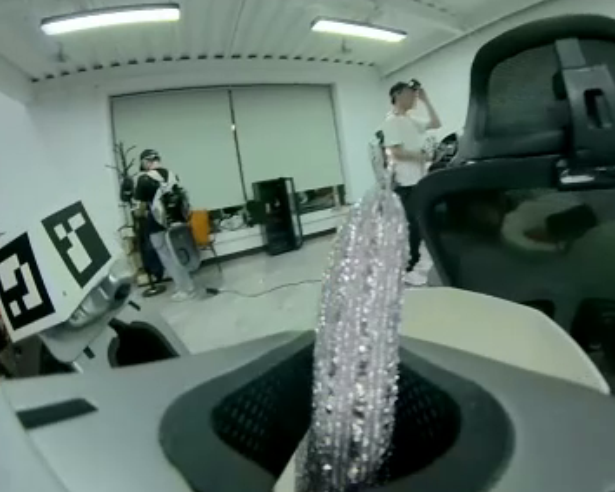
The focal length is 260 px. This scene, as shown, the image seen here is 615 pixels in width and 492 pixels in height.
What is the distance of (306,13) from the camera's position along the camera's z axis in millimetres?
2275

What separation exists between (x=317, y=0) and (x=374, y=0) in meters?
0.622

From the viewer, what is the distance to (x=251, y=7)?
2.088 metres

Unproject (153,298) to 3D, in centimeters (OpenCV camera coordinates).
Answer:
(-171.0, 61.1, 280.3)

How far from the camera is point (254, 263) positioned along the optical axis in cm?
354.2

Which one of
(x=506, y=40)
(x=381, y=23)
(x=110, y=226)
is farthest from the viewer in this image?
(x=110, y=226)

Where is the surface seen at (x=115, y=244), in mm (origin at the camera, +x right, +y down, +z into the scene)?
(-2601, 51, 3251)

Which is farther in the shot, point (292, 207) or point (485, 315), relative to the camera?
point (292, 207)

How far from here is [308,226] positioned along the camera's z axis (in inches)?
166.40

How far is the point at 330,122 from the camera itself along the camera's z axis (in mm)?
4220

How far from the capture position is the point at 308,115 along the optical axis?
159.62 inches

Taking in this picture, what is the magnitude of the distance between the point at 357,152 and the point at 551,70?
168.68 inches

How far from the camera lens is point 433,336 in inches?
12.39

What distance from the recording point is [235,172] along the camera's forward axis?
3.869m

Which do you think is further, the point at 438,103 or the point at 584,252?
the point at 438,103

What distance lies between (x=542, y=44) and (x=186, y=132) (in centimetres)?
410.0

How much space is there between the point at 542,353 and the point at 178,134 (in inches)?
165.72

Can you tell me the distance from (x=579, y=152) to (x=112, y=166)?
4201 millimetres

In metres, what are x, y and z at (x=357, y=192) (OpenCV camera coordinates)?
(0.849, -0.926, 4.393)

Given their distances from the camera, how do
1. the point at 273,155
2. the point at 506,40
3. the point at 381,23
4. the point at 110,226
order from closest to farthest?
the point at 506,40
the point at 381,23
the point at 110,226
the point at 273,155

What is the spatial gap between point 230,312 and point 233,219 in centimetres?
194.9

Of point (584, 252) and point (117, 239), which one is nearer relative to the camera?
point (584, 252)

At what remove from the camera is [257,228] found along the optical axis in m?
3.939
